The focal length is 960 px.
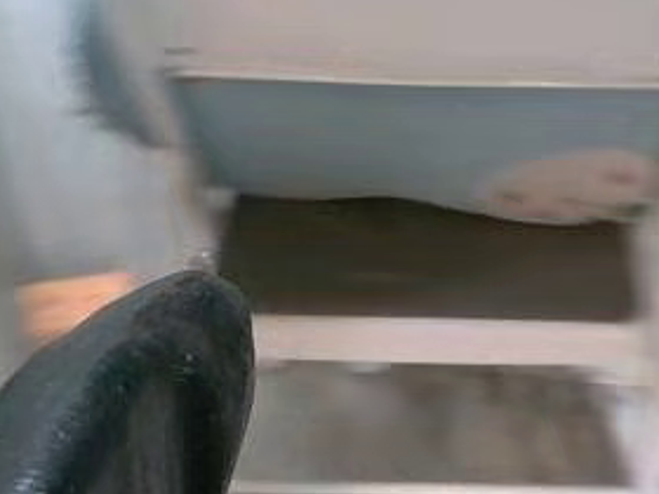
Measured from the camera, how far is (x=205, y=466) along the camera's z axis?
8.8 centimetres

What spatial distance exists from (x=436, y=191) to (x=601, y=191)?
0.456 feet

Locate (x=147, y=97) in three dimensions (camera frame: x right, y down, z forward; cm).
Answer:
(-12.8, -10.6, 70.8)

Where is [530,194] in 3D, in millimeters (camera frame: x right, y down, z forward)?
(169, -44, 790)

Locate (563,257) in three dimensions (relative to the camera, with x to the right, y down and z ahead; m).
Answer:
(0.196, 0.009, 0.783)

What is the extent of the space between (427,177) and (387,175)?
0.110ft

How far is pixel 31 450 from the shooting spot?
6.7 cm

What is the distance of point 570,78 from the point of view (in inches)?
25.02

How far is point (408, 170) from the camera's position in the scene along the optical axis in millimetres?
788

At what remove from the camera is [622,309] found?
0.740 metres

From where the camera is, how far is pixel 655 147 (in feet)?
2.303

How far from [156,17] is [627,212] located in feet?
1.355

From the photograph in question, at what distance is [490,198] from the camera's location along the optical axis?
2.647 ft

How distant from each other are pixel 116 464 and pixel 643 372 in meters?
0.745

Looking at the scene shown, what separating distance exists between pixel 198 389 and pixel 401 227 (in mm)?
736

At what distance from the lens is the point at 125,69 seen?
0.689 metres

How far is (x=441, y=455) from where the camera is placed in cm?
110.0
